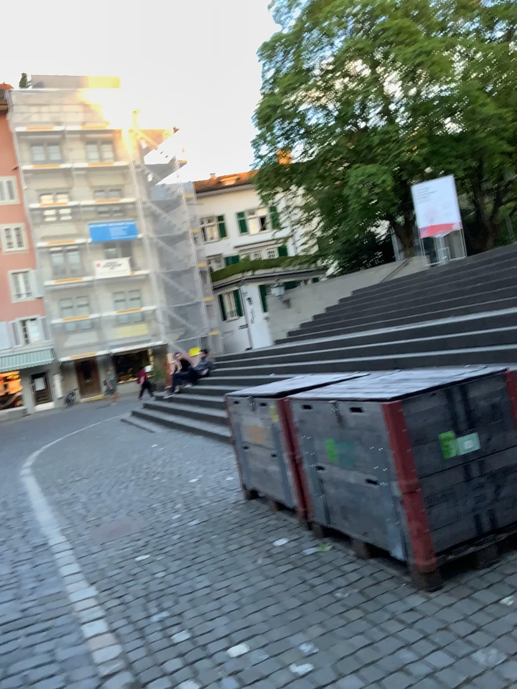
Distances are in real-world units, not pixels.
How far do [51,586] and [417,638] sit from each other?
2.48 m

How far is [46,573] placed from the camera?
13.2ft

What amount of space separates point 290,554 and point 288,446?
756 millimetres

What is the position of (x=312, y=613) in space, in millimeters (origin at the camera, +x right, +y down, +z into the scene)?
(264, 1328, 2744)

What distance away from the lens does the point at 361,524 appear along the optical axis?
3.33m

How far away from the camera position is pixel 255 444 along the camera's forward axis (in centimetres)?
464

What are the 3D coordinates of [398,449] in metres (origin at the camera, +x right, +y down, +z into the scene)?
(0.70, 0.56, 2.83)

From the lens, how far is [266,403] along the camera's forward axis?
172 inches

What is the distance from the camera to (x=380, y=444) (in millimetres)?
2973

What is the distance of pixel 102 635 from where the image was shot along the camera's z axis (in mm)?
2961

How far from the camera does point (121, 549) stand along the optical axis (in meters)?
4.28

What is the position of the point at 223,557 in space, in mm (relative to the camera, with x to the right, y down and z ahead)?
(-220, 1433, 3721)

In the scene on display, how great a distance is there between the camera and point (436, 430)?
2.86 meters

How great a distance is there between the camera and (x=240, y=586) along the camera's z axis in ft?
10.5

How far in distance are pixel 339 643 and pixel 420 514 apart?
71cm
